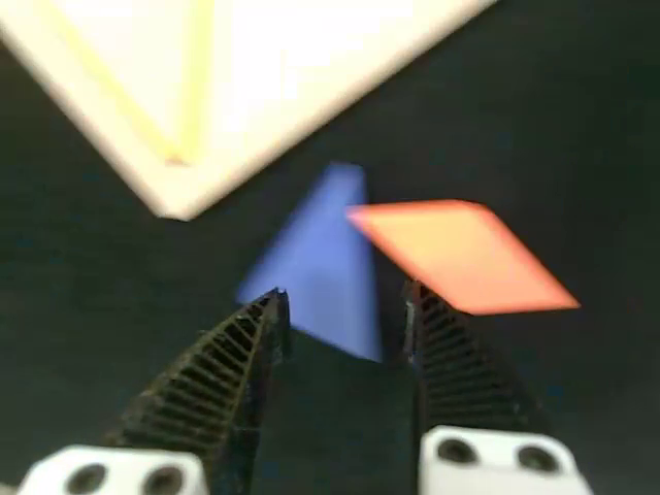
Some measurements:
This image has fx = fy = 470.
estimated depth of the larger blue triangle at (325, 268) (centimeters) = 14.7
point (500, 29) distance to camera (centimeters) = 13.0
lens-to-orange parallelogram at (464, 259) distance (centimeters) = 14.9
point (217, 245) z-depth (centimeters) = 14.0
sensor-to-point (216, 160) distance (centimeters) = 12.8
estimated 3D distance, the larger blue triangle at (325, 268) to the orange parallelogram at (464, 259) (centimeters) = 4.5
